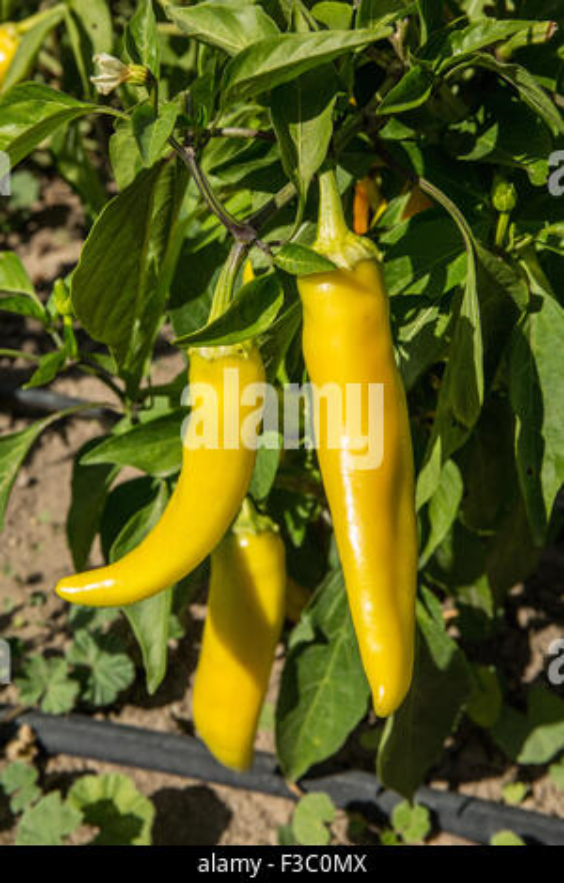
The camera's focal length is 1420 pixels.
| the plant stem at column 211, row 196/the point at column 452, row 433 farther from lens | The point at column 452, row 433. |
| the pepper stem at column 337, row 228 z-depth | 489 mm. |
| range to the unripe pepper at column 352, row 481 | 483 mm. |
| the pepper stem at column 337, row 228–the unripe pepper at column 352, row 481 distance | 88 mm. |
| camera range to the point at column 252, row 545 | 653 mm. |
